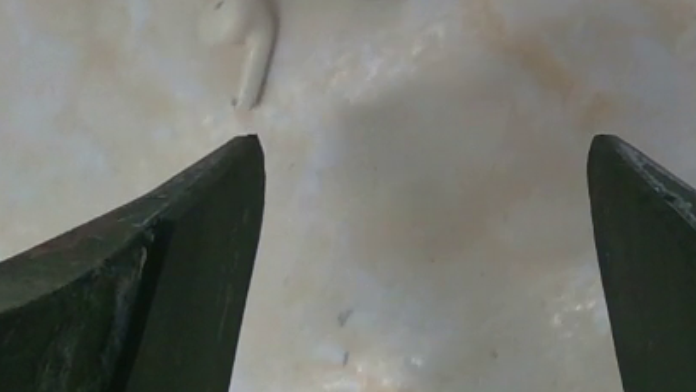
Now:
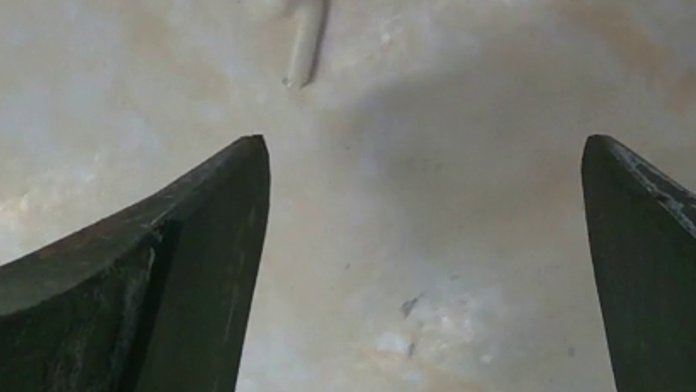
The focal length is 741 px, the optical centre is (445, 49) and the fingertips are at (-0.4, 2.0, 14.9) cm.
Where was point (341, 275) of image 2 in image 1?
[280, 287]
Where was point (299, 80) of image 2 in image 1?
[248, 102]
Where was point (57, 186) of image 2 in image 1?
out of view
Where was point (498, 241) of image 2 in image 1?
[431, 252]
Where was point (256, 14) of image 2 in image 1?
[210, 40]
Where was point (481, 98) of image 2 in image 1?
[417, 119]
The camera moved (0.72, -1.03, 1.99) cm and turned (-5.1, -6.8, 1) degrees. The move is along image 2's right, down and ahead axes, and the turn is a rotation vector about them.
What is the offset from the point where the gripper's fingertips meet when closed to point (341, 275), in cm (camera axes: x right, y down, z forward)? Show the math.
Match in image 1: (280, 287)
Lens distortion: small
With the camera's turn undone = (280, 287) rotated by (5.1, 6.8, -1) degrees = (377, 214)
Disparity in y = 214 - 275 = -61 px
Pixels from centre = 214 - 49 = 165 px
Depth = (focal length * move down - pixels from centre * move ahead) / disparity = (741 * (-1.03) - 165 * 1.99) / (-61) = (-763.23 - 328.35) / (-61) = -1091.58 / (-61) = 17.9 cm
Right of the camera = (x - centre x) * depth / focal length = (341 - 445) * 17.9 / 741 = -2.5 cm
Down from the camera = (y - centre y) * depth / focal length = (275 - 49) * 17.9 / 741 = 5.5 cm
From the fingertips = (right, down, depth) - fingertips = (-2.5, 5.5, 17.9) - (-0.4, 2.0, 14.9) = (-2.1, 3.5, 3.0) cm
Between the fingers? no
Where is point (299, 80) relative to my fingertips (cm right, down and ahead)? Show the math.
Match in image 1: (248, 102)
Lens distortion: small
With the camera's turn undone = (248, 102) rotated by (5.1, 6.8, -1) degrees = (340, 38)
Disparity in y = 38 - 80 = -42 px
Pixels from centre = 38 - 49 = -11 px
Depth = (focal length * move down - pixels from centre * move ahead) / disparity = (741 * (-1.03) - (-11) * 1.99) / (-42) = (-763.23 - (-21.89)) / (-42) = -741.34 / (-42) = 17.7 cm
Right of the camera = (x - centre x) * depth / focal length = (299 - 445) * 17.7 / 741 = -3.5 cm
Down from the camera = (y - centre y) * depth / focal length = (80 - 49) * 17.7 / 741 = 0.7 cm
From the fingertips = (right, down, depth) - fingertips = (-3.5, 0.7, 17.7) - (-0.4, 2.0, 14.9) = (-3.1, -1.3, 2.8) cm
Between the fingers? no
